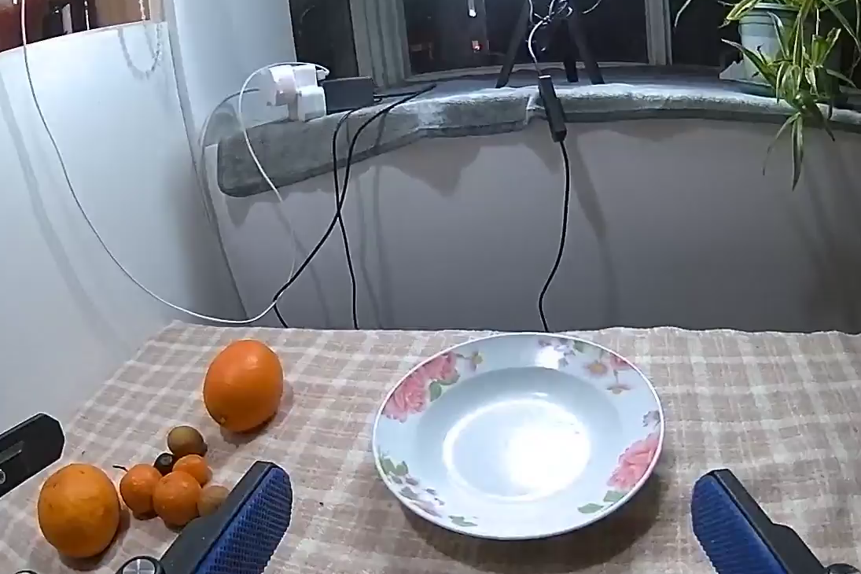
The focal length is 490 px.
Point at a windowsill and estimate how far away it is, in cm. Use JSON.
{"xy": [465, 107], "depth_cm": 47.2}
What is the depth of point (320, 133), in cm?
51.3
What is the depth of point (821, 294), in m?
0.50
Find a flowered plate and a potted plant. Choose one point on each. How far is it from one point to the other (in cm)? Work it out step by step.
Flowered plate: at (513, 433), depth: about 31.5 cm
Potted plant: at (783, 46), depth: about 31.6 cm
Gap across the image: about 40.5 cm
Depth gap = 31.6 - 31.5 = 0.1 cm
Total distance = sqrt(gap across the image^2 + depth gap^2) = sqrt(40.5^2 + 0.1^2) = 40.5 cm
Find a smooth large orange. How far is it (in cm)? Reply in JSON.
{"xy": [246, 377], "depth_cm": 33.1}
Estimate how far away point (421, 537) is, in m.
0.26
